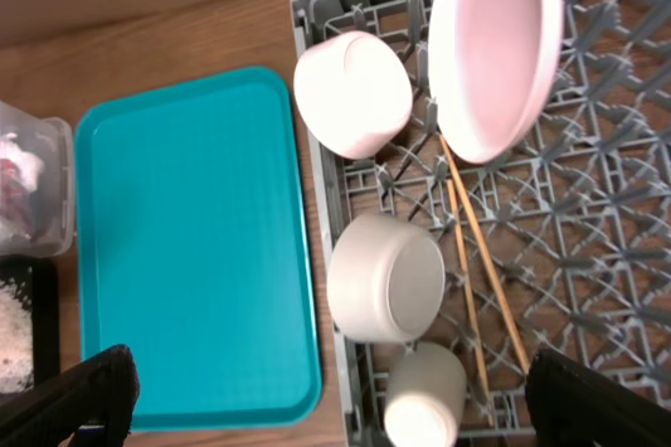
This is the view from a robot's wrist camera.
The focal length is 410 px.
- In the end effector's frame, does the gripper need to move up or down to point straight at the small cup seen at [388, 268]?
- down
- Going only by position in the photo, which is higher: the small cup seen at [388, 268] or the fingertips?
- the small cup seen at [388, 268]
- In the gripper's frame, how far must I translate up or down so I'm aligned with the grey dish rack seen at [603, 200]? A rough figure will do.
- down by 7 cm
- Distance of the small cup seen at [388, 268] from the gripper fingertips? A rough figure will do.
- 22 cm
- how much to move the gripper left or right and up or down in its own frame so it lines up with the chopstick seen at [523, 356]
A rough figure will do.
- right by 18 cm, down by 20 cm
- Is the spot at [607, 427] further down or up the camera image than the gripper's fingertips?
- down
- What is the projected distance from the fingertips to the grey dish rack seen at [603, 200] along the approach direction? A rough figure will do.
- 29 cm
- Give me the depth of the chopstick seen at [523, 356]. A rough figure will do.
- 38 cm
